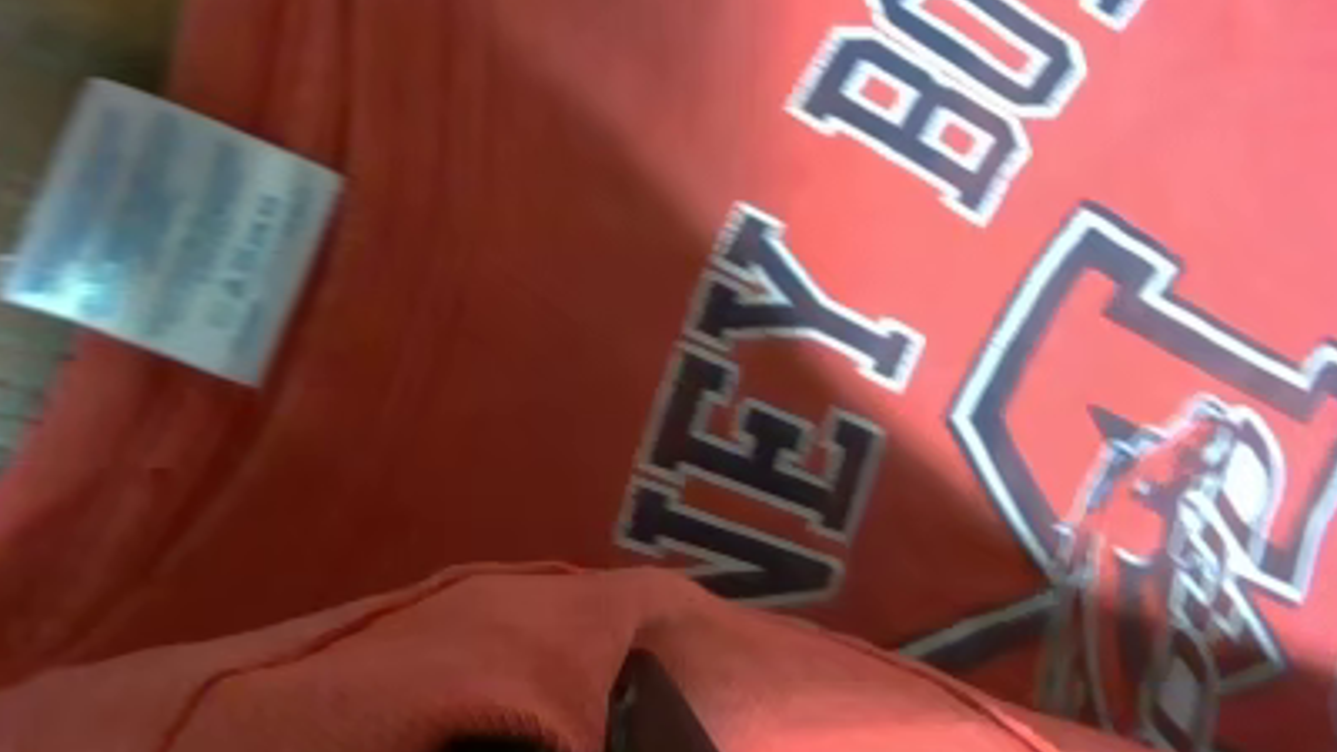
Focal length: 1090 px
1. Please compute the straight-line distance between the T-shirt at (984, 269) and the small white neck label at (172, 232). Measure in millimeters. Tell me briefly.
Best guess: 140 millimeters.
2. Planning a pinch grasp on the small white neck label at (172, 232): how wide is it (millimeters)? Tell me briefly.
About 36 millimeters, judging by the image.
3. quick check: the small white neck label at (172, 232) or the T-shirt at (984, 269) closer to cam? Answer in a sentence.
I'd say the small white neck label.
